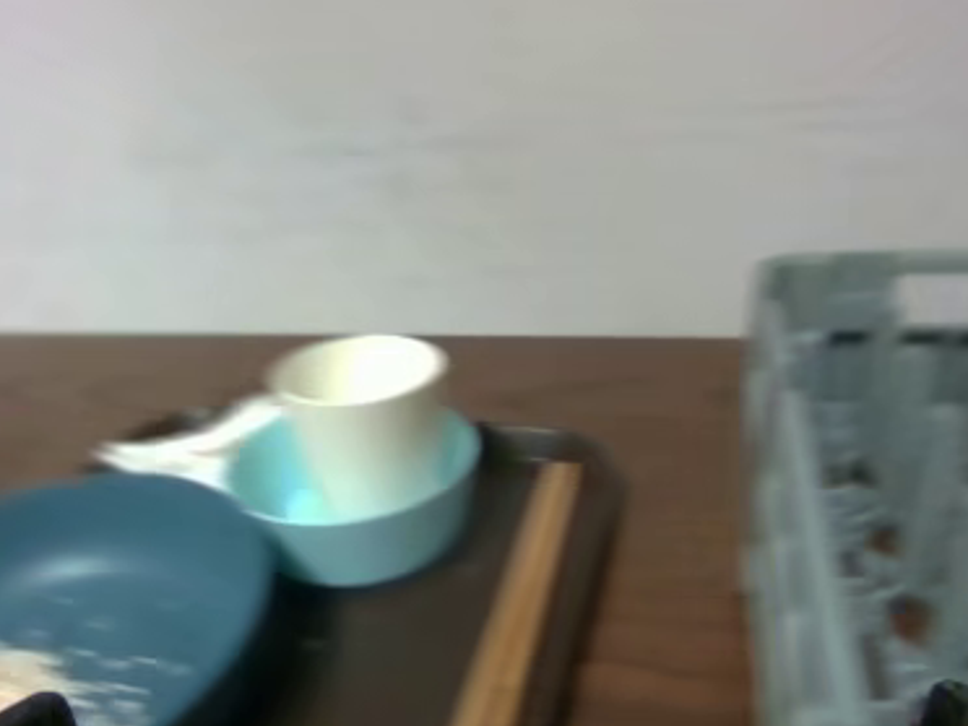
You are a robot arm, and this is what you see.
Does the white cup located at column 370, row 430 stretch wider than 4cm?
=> yes
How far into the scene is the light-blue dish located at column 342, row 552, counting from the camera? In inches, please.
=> Depth: 14.4in.
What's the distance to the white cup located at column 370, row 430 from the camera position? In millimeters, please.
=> Somewhere near 357mm.
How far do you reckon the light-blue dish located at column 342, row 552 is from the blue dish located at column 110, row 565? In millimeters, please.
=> Somewhere around 115mm.
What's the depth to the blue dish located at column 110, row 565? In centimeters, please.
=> I'd estimate 39.0cm.
